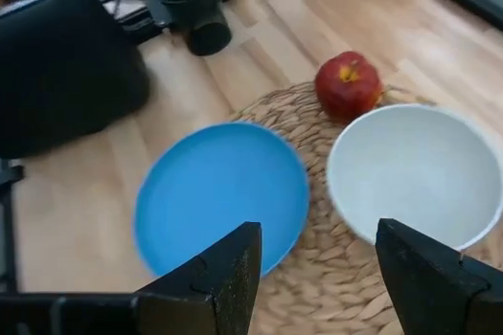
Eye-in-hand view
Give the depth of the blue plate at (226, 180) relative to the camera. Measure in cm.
Approximately 37.0 centimeters

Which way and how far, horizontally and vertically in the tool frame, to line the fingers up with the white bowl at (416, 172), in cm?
Right 11.9 centimeters, then down 5.7 centimeters

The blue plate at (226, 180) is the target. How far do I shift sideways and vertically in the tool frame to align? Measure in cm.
Left 9.0 centimeters, then down 8.1 centimeters

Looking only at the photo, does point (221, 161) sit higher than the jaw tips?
Yes

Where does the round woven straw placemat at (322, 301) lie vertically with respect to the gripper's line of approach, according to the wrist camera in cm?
Down 16.5 centimeters

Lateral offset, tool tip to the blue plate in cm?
Left 9.0 centimeters

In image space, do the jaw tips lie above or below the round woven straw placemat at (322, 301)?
Above

